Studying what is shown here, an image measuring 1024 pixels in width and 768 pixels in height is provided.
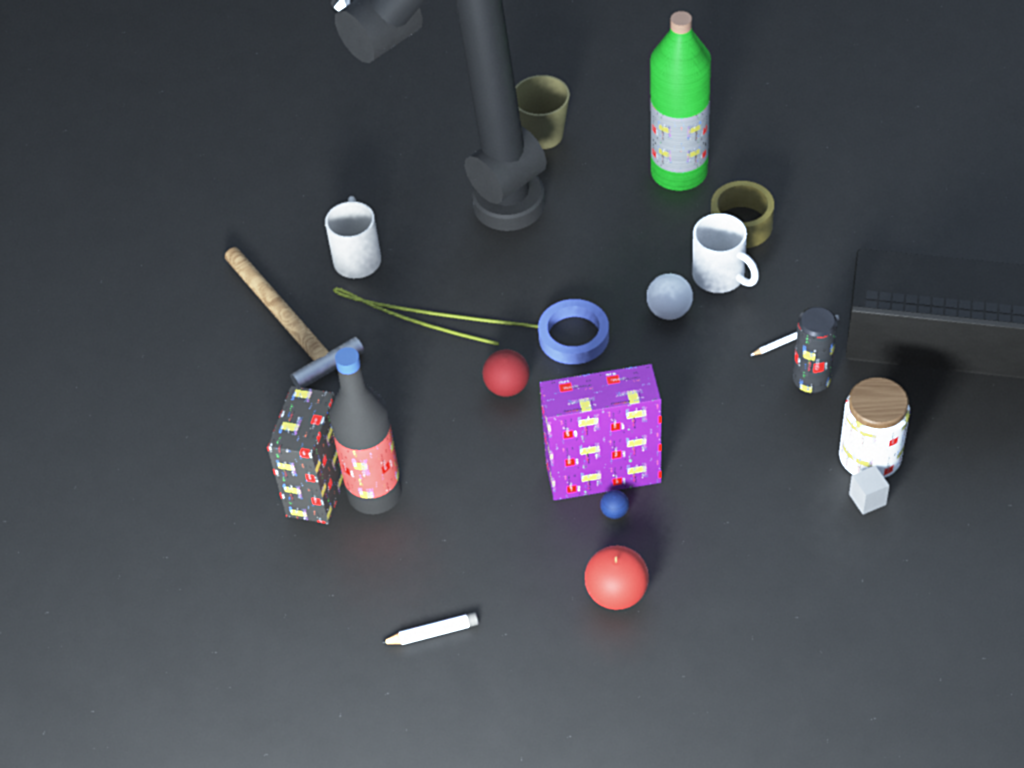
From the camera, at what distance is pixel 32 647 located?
2.541 metres

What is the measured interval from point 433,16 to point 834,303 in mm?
898

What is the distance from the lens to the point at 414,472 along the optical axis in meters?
2.677

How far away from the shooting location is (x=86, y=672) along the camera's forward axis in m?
2.513

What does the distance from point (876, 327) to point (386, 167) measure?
857mm

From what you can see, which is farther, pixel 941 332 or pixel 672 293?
pixel 672 293

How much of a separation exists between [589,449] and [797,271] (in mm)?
511

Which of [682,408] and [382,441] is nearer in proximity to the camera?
[382,441]

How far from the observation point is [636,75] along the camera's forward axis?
3.133m

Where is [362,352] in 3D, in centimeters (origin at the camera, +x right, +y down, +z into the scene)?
(-21.8, -4.6, 280.0)

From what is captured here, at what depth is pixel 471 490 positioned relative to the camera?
2.652 meters

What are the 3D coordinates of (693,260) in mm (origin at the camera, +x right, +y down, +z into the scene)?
(268, -182, 2834)

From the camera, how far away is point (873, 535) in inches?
101.14

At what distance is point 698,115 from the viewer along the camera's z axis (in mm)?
2856

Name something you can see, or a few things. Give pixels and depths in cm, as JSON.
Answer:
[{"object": "block", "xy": [869, 489], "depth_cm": 255.9}, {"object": "cup", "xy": [543, 108], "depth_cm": 306.1}]

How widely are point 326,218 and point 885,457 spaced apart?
89.4 centimetres

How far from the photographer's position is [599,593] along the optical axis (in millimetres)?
2479

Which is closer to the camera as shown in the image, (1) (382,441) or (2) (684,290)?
(1) (382,441)
